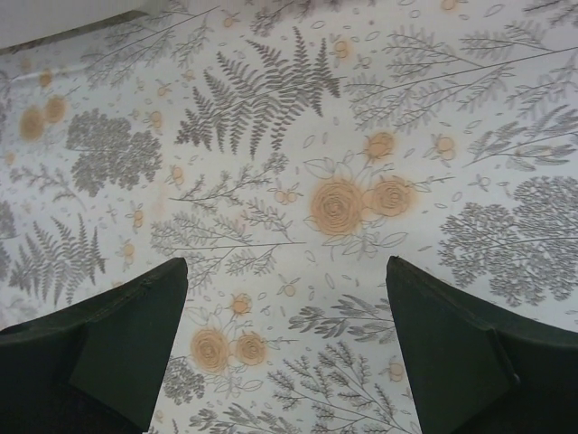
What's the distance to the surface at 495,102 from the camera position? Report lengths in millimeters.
The surface at 495,102 sits about 235 mm away.
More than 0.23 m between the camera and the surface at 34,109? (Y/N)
Y
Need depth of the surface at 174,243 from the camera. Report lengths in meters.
Maybe 0.329 m.
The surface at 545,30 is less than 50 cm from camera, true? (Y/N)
Y
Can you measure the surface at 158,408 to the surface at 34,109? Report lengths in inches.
roughly 13.8 in
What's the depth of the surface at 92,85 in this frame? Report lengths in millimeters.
Roughly 365 mm from the viewpoint.
